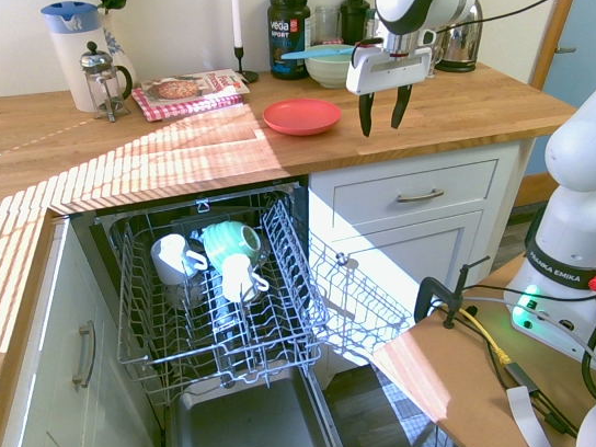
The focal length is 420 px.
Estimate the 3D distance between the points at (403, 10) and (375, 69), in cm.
17.4
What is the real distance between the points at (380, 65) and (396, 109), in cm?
13.7
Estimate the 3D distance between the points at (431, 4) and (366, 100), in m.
0.232
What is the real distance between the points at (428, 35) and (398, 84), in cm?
10.2
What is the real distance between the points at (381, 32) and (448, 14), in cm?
13.4
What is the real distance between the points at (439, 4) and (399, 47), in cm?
13.8
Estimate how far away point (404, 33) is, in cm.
65.5
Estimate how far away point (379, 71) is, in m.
0.801
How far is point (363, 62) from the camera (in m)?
0.767
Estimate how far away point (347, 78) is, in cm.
79.9
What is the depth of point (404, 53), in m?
0.796
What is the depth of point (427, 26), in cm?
66.7
